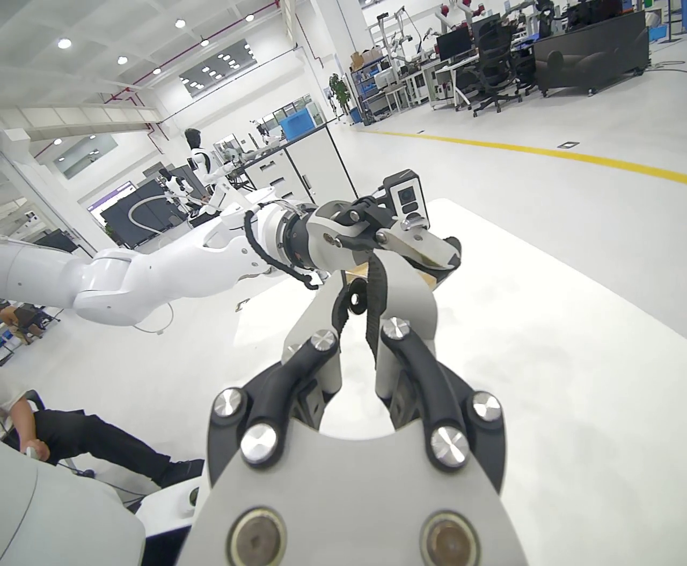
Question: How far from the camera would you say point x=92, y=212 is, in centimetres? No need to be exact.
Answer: I'd say 513 cm.

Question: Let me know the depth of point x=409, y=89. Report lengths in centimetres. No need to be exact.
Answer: Its depth is about 588 cm.

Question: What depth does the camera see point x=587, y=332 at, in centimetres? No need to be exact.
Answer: 27 cm or so.

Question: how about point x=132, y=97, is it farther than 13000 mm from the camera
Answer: No.

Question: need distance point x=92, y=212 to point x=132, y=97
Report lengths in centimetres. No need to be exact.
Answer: That's roughly 282 cm.

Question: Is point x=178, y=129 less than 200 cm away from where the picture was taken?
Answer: No.

